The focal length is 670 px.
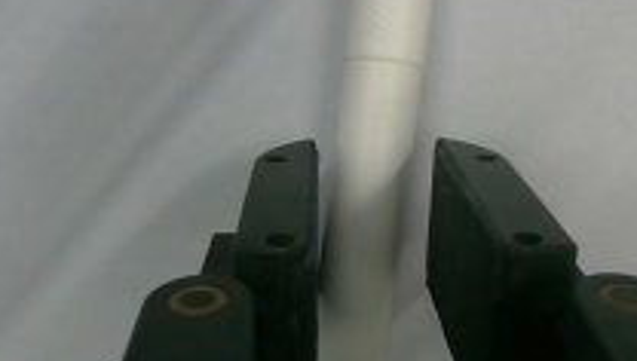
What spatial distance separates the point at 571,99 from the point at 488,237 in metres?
0.049

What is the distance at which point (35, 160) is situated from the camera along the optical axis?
0.119 meters

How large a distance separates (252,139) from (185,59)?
0.018 meters

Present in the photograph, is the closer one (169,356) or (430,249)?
(169,356)

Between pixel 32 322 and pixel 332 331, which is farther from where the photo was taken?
pixel 32 322

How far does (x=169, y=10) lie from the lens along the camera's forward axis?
0.383 ft

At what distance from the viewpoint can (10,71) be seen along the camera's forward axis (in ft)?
0.389

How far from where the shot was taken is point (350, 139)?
10.0cm

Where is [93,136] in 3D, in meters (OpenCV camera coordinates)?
(-0.039, -0.008, 0.118)

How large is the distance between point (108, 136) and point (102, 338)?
36mm

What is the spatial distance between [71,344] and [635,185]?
0.104 metres

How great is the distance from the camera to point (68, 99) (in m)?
0.118

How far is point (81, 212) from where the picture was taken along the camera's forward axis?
4.68 inches

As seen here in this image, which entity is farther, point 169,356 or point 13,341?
point 13,341

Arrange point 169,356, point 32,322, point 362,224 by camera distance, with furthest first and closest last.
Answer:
point 32,322
point 362,224
point 169,356

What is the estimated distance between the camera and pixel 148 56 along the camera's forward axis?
4.62 inches

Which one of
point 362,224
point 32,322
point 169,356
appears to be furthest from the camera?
point 32,322

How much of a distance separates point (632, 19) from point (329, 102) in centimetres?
5.3

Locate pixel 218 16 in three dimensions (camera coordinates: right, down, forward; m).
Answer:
(-0.017, -0.028, 0.116)

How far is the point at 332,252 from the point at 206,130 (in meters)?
0.034

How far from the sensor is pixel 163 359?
63 mm

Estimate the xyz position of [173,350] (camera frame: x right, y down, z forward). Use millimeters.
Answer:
(-14, 17, 64)

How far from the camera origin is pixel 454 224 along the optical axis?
9.0cm
